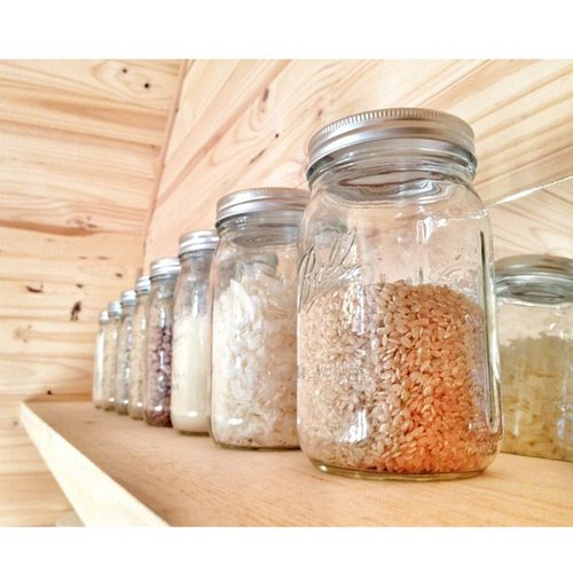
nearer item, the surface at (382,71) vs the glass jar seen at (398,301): The glass jar seen at (398,301).
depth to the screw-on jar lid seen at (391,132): 50.2 cm.
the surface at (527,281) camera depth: 55.2 cm.
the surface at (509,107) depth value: 58.3 cm.
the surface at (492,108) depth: 59.4 cm.
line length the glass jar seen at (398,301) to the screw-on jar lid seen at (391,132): 8.5 cm.
